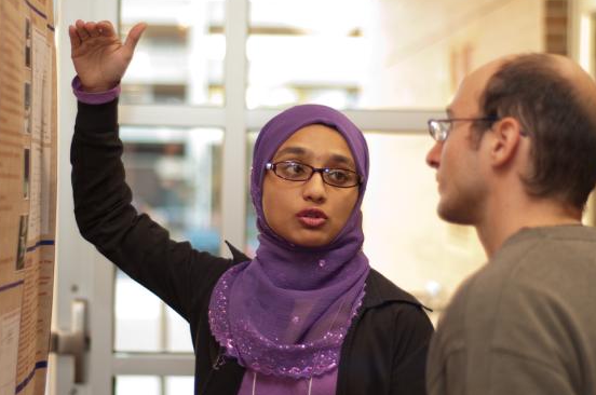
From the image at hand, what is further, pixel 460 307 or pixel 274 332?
pixel 274 332

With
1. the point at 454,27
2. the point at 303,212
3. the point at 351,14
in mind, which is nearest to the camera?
the point at 303,212

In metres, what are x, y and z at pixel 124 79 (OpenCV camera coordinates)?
(-0.43, -0.29, 2.13)

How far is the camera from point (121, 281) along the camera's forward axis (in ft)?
6.88

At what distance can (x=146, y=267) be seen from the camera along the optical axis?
170cm

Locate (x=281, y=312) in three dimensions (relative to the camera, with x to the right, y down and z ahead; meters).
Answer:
(-0.03, 0.22, 1.64)

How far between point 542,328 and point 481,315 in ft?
0.23

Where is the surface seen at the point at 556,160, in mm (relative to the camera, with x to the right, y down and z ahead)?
(344, -49, 1132)

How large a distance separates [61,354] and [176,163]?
2.07 meters

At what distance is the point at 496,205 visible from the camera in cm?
117

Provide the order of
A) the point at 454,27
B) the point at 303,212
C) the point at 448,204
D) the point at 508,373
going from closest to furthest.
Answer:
the point at 508,373 → the point at 448,204 → the point at 303,212 → the point at 454,27

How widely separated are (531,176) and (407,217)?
190cm

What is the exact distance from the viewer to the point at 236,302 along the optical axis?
1663 millimetres

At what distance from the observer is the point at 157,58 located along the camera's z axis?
3475 mm

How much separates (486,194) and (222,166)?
2.99 feet

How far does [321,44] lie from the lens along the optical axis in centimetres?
289

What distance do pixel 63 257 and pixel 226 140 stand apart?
46 centimetres

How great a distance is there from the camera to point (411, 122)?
205cm

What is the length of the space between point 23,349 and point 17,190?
0.26 m

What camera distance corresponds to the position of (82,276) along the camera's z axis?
2000 millimetres

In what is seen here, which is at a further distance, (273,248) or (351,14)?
(351,14)

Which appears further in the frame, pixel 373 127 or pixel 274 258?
pixel 373 127

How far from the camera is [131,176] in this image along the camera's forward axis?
2128 mm
